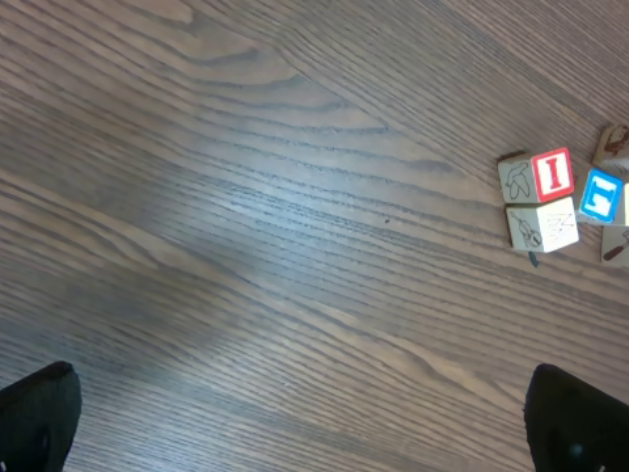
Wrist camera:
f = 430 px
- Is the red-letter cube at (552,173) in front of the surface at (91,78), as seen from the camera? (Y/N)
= N
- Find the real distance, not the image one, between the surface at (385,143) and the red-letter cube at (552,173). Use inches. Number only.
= 4.3
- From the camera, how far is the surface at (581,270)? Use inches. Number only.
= 13.1
